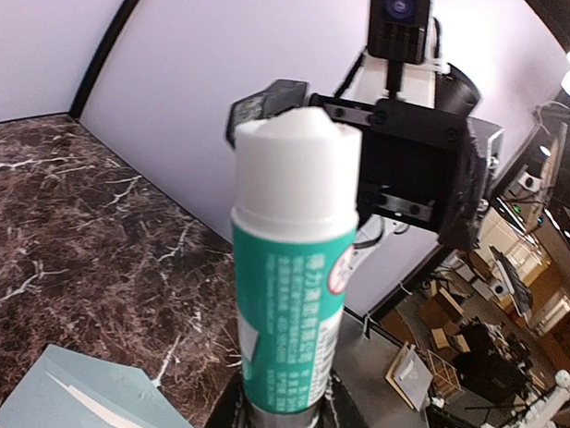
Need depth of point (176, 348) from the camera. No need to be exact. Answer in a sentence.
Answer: The range from the camera to point (176, 348) is 416 mm.
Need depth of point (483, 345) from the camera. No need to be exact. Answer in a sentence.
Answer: The range from the camera to point (483, 345) is 2763 mm.
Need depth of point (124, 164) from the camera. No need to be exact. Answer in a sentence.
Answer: The range from the camera to point (124, 164) is 695 mm.
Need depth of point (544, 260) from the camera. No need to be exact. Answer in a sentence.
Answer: The range from the camera to point (544, 260) is 3789 mm.
